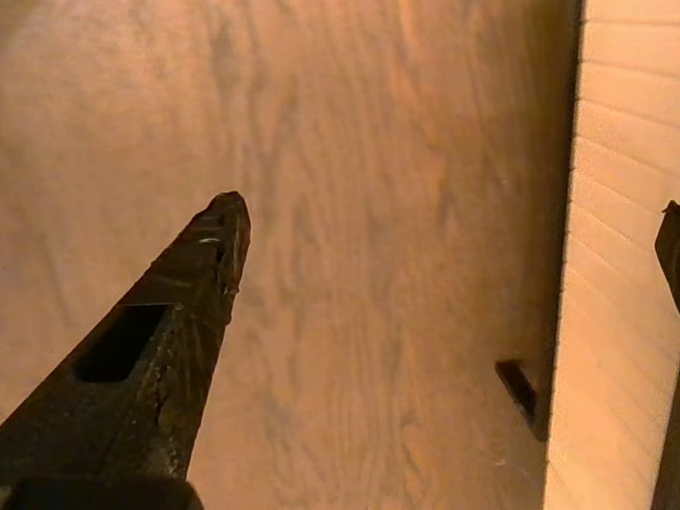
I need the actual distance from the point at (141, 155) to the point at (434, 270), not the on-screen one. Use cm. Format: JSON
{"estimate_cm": 25.0}
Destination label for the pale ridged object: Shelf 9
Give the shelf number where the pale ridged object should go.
Shelf 9
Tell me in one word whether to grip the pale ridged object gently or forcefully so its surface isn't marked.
Gently
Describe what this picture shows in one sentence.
Two dark gripper fingers reach over a brown wood-grained surface, with a pale, ridged object along the right side and a small dark piece beside it.
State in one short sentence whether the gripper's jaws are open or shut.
The gripper's jaws are open.
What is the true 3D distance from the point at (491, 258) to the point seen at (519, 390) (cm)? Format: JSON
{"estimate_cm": 12.4}
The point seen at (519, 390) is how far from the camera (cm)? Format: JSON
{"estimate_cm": 49.0}
